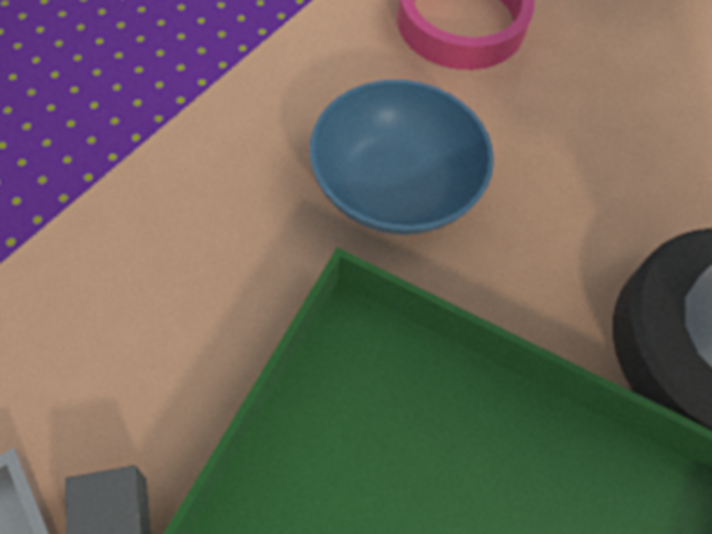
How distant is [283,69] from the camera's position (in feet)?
1.69

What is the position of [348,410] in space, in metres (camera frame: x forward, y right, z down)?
(0.410, -0.005, 0.076)

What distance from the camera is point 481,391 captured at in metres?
0.42

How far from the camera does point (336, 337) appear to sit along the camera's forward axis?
0.43m

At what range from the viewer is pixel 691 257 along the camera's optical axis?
1.410 ft

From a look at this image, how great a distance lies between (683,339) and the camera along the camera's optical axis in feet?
1.34

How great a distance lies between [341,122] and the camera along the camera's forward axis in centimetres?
47.4

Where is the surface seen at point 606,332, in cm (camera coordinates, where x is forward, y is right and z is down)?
(44.5, 13.9, 3.6)

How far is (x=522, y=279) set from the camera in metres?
0.46

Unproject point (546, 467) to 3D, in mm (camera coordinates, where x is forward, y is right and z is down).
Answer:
(405, 95, 102)

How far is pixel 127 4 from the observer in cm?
148.3

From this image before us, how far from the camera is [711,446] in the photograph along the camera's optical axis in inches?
15.34
